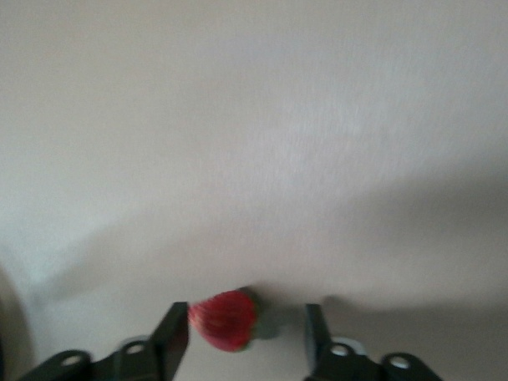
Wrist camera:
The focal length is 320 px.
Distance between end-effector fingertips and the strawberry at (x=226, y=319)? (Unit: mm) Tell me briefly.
The strawberry at (x=226, y=319) is located 12 millimeters from the end effector's fingertips.
